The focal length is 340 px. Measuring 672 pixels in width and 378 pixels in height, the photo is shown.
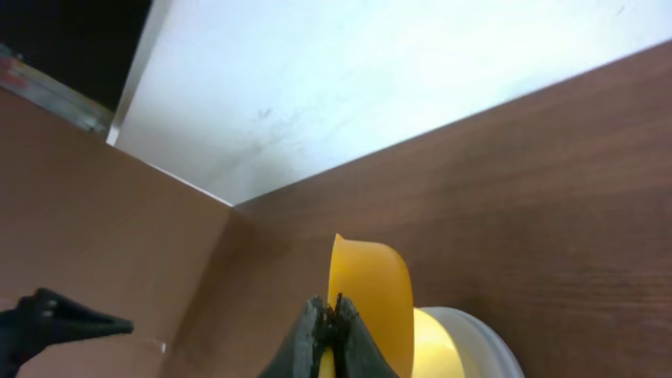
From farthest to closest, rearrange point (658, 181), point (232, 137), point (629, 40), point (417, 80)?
point (232, 137) → point (417, 80) → point (629, 40) → point (658, 181)

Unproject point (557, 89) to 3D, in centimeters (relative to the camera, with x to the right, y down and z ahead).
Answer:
(24.3, -10.7, 36.7)

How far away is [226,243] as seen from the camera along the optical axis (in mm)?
928

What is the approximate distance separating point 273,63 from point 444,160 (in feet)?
0.88

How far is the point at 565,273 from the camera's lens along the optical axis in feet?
0.89

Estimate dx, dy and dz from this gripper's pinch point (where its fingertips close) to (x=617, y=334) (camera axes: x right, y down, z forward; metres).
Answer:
(0.195, 0.065, 0.136)

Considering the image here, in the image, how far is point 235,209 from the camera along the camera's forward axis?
100.5cm

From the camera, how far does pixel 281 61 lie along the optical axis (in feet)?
1.53

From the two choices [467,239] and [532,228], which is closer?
[532,228]

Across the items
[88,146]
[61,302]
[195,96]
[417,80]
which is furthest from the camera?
[88,146]

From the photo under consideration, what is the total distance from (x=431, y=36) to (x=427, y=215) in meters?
0.20

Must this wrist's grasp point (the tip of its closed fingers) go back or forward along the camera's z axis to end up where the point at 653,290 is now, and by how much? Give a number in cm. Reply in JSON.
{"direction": "forward", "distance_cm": 13.4}

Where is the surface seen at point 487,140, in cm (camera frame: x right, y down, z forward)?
(18.4, -5.8, 40.5)

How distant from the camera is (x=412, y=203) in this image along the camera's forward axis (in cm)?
45.1

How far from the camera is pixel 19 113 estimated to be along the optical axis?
779mm

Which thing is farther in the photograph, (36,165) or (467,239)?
(36,165)

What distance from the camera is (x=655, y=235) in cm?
24.2

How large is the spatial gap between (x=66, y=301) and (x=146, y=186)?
26.92 inches

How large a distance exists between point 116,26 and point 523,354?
784 mm

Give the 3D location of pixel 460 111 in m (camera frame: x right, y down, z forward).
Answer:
(0.169, -0.102, 0.453)

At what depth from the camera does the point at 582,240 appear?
0.28 meters

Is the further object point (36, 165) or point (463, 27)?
point (36, 165)

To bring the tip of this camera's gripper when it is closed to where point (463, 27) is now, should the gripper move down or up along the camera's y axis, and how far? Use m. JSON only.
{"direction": "up", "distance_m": 0.201}

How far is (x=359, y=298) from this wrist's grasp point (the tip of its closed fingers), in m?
0.01

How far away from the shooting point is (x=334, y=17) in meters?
0.38

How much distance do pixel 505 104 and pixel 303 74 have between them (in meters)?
0.26

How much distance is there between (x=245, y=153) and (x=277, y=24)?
357 mm
